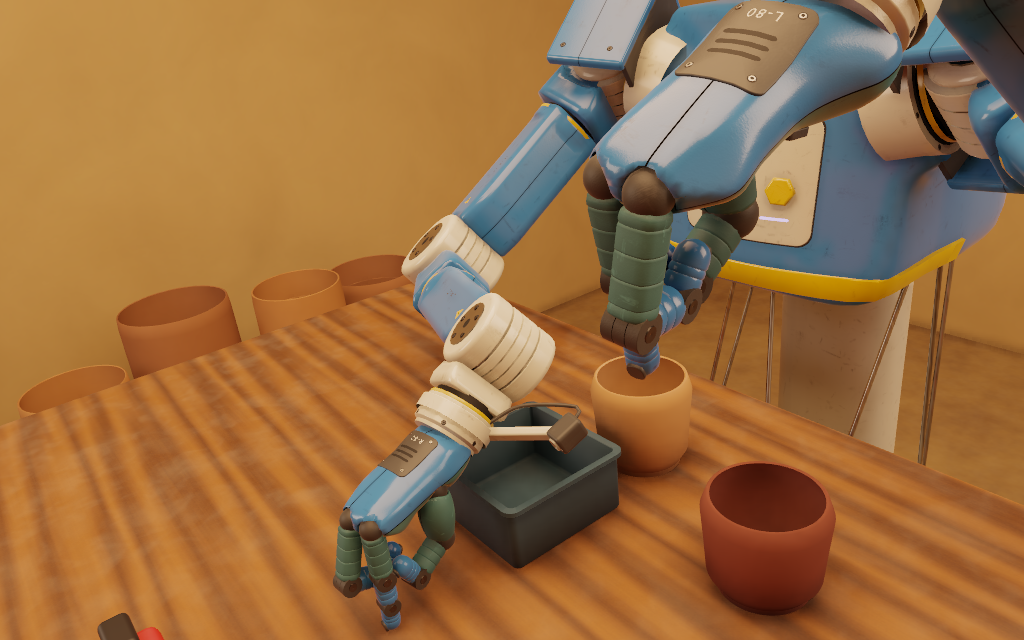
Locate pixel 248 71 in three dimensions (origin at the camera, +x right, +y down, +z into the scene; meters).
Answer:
(-0.727, -0.686, 2.144)

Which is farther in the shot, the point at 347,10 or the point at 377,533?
the point at 347,10

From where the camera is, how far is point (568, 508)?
2.126ft

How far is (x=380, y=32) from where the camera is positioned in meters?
2.351

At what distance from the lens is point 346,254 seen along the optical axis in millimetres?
2477

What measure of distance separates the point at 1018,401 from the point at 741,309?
961 mm

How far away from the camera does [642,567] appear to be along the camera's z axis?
24.45 inches

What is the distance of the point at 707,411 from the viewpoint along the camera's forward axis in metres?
0.823

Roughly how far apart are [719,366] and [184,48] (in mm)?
1822

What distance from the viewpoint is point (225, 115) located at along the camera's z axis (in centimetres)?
213.7

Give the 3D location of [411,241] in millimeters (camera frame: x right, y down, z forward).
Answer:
(-338, -264, 2614)

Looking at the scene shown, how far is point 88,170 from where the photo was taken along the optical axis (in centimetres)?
196.7

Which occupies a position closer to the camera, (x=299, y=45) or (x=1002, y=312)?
(x=299, y=45)

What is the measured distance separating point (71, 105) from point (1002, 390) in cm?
261.2

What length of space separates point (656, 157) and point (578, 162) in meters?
0.721

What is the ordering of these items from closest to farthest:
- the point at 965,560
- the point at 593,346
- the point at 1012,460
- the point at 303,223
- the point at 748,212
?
the point at 748,212 < the point at 965,560 < the point at 593,346 < the point at 1012,460 < the point at 303,223

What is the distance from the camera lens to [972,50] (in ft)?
1.069

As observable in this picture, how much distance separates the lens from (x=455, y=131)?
260.7 cm

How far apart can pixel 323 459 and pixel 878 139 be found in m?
0.630

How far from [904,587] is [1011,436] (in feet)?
5.806

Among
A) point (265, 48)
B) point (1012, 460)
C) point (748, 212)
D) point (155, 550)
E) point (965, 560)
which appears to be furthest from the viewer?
point (265, 48)

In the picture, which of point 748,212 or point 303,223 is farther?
point 303,223

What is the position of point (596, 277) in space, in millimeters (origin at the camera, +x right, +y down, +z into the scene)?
(349, -176, 3213)
